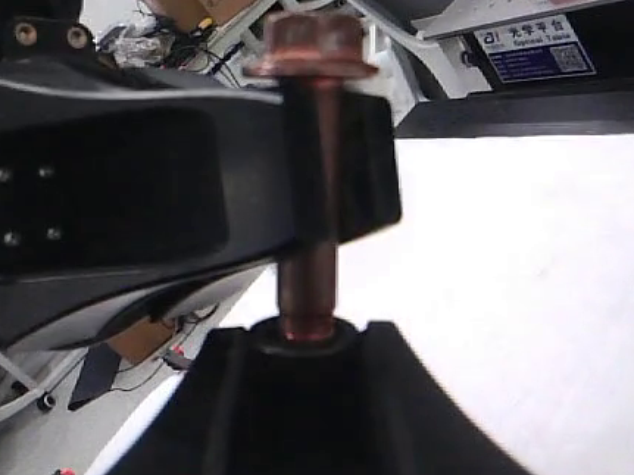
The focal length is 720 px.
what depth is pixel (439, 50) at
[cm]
123.2cm.

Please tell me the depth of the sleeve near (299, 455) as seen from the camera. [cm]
10.9cm.

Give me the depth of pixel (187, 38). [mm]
2167mm.

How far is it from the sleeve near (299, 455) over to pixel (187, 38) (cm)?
219.2cm.

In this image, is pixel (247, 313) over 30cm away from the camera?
Yes.

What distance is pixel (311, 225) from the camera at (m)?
0.104m.

